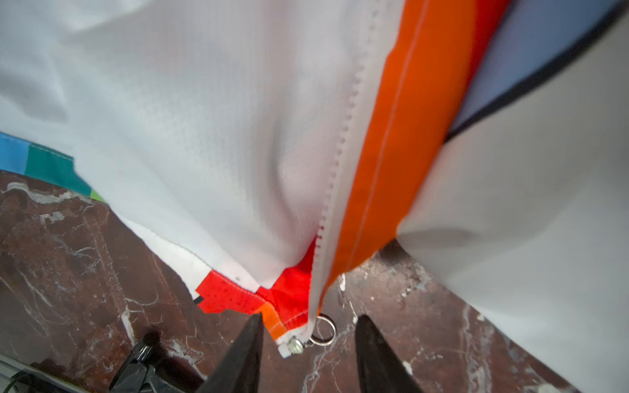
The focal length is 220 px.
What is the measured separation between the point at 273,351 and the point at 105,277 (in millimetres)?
166

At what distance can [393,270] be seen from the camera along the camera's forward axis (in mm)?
123

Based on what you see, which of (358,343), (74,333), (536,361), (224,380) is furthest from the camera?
(74,333)

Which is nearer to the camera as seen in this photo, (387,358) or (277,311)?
(387,358)

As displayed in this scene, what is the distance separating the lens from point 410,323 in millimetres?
128

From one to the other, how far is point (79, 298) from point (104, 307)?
3.5 centimetres

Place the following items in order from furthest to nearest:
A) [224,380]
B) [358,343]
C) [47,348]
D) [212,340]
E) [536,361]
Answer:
[47,348]
[212,340]
[536,361]
[358,343]
[224,380]

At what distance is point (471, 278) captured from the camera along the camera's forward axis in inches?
3.89

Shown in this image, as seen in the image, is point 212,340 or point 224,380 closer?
point 224,380

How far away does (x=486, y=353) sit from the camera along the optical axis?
0.120 m

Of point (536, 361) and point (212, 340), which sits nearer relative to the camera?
point (536, 361)

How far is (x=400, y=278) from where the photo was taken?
12.3cm

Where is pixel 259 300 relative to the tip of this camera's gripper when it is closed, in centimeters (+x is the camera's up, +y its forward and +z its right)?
(-0.2, 2.8, -2.5)

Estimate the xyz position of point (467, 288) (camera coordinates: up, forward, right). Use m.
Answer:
(-0.039, 0.103, 0.075)

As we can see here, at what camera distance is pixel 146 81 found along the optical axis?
0.056 metres

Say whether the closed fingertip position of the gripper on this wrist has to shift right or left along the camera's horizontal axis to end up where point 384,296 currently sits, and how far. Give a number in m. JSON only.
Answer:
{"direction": "right", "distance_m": 0.046}

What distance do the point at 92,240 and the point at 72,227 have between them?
2.4 cm

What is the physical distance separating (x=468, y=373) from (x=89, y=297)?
1.035 ft

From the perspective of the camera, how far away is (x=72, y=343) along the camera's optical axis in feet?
0.807

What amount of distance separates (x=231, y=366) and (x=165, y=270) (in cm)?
14.2

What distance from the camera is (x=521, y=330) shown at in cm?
10.3

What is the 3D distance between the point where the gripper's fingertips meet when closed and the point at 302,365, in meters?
0.088

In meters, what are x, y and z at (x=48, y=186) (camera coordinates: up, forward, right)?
(0.010, 0.191, -0.223)

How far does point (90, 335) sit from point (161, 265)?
150 mm

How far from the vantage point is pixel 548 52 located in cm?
4.5

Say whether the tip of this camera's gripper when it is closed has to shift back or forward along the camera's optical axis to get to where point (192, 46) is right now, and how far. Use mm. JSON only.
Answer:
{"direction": "back", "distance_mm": 39}

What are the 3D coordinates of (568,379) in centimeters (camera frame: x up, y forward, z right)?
(-7.7, 10.1, 11.9)
